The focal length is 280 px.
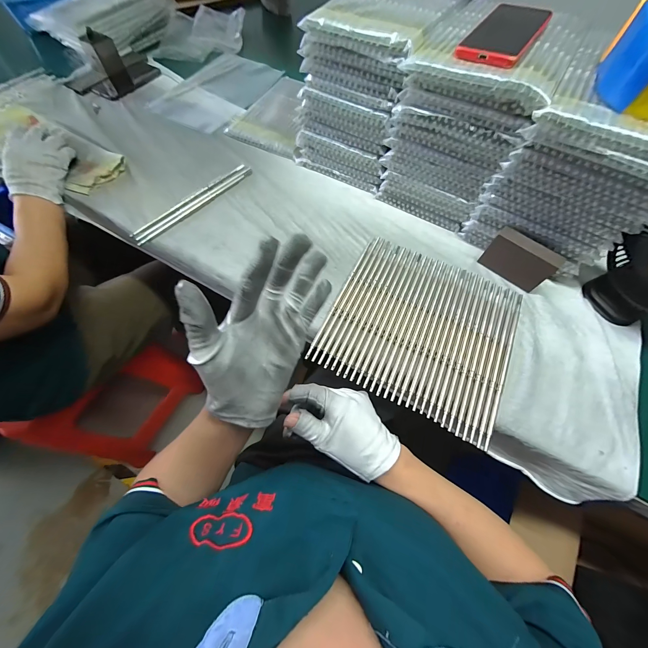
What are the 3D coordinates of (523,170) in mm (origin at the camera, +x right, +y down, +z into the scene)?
(274, -211, 387)

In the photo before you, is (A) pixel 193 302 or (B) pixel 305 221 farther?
(B) pixel 305 221

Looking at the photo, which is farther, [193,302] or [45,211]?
[45,211]

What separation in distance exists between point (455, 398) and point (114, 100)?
984mm

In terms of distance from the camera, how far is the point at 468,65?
35.7cm

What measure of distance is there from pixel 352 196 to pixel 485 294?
1.019 feet

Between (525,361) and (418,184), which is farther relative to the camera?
(418,184)

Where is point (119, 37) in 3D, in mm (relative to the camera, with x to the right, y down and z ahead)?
(-538, -753, 741)

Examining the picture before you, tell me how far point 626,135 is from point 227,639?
0.548m

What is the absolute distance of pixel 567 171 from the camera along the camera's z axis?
1.185 feet

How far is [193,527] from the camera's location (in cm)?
21.8

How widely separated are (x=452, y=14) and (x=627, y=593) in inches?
36.82

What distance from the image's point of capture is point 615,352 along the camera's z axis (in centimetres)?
41.7

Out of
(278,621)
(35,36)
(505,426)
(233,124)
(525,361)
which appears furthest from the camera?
(35,36)

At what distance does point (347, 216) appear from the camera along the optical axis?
53.9 centimetres

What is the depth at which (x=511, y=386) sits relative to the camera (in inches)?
15.42

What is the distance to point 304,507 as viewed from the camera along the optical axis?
0.239 metres

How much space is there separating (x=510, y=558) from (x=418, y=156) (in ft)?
1.759

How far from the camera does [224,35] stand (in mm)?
830

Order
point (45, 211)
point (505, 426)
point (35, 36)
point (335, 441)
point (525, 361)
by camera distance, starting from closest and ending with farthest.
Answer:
point (335, 441)
point (505, 426)
point (525, 361)
point (45, 211)
point (35, 36)

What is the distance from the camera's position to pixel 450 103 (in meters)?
0.386

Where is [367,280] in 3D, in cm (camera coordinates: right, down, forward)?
(7.2, -7.2, 46.6)

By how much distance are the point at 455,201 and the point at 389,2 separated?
316 millimetres
